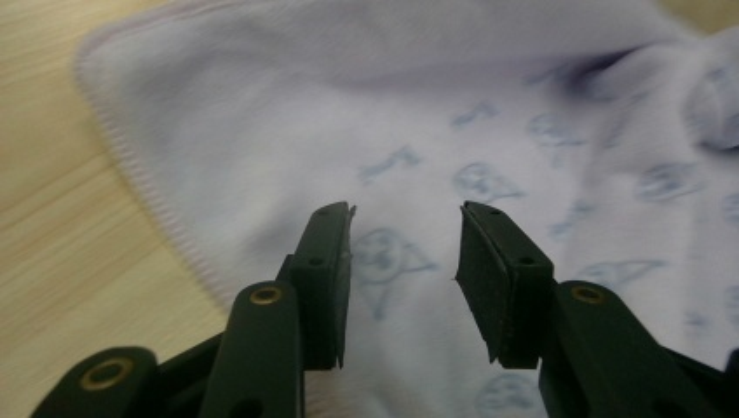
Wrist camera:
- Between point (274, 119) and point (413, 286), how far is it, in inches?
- 3 inches
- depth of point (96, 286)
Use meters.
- 0.10 meters
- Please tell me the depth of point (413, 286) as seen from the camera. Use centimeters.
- 11 centimeters
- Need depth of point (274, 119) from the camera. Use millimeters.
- 134 millimeters
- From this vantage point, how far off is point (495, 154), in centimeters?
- 16 centimeters
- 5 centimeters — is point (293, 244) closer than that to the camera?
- no
